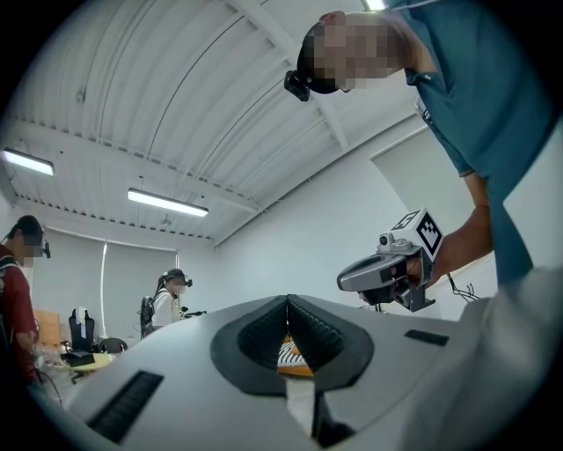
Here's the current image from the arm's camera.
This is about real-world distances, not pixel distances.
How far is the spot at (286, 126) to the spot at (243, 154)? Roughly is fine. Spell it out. Sixty-five centimetres
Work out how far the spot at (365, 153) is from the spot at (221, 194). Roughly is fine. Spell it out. Two hundred twenty-five centimetres
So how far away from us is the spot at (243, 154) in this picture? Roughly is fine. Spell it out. One hundred fifty-seven centimetres
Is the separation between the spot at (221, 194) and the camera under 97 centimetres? No
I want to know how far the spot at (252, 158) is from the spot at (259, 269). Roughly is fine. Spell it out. One hundred ninety-four centimetres
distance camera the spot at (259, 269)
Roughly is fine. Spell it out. Two hundred forty-eight centimetres
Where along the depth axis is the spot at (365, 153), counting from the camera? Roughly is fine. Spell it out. One hundred sixty-one centimetres
